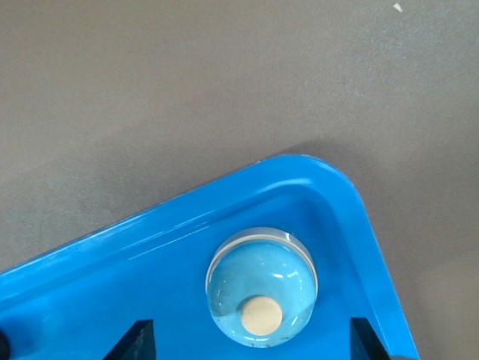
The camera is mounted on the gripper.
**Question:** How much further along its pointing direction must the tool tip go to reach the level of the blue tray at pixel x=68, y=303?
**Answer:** The blue tray at pixel x=68, y=303 lies ahead of the gripper tips, along the gripper axis, by 4.5 centimeters.

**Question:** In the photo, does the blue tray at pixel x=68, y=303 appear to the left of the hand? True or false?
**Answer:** True.

